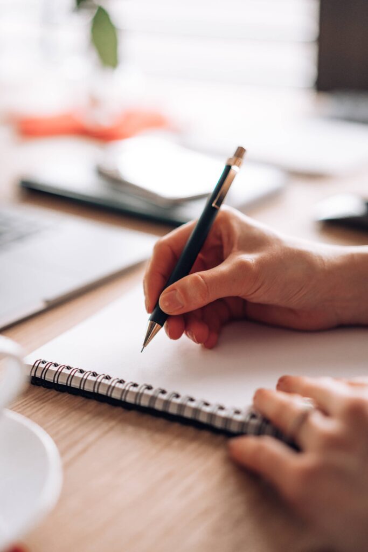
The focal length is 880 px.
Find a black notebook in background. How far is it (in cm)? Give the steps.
Position in the image: (101, 191)
Edges: (24, 171), (278, 191)
Span in pixels = √((278 - 24)² + (191 - 171)²) = 255 px
Actual span ≈ 24.3 cm
Distance from the camera = focal length · actual span / span in pixels = 880 · 24.3 / 255 = 83.9 cm
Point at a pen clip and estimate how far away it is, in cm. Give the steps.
Position in the image: (225, 186)
Edges: (214, 207), (236, 165)
Span in pixels = √((236 - 214)² + (207 - 165)²) = 47 px
Actual span ≈ 3.0 cm
Distance from the camera = focal length · actual span / span in pixels = 880 · 3.0 / 47 = 56.2 cm
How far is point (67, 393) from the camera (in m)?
0.51
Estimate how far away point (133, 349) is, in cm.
52.8
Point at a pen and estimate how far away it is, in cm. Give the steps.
Position in the image: (197, 238)
Edges: (140, 351), (242, 147)
Span in pixels = √((242 - 140)² + (351 - 147)²) = 228 px
Actual span ≈ 14.2 cm
Distance from the camera = focal length · actual span / span in pixels = 880 · 14.2 / 228 = 54.8 cm
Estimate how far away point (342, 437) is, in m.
0.43
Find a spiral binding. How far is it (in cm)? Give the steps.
Position in the image: (150, 398)
Edges: (32, 370), (284, 438)
Span in pixels = √((284 - 32)² + (438 - 370)²) = 261 px
Actual span ≈ 14.2 cm
Distance from the camera = focal length · actual span / span in pixels = 880 · 14.2 / 261 = 47.9 cm
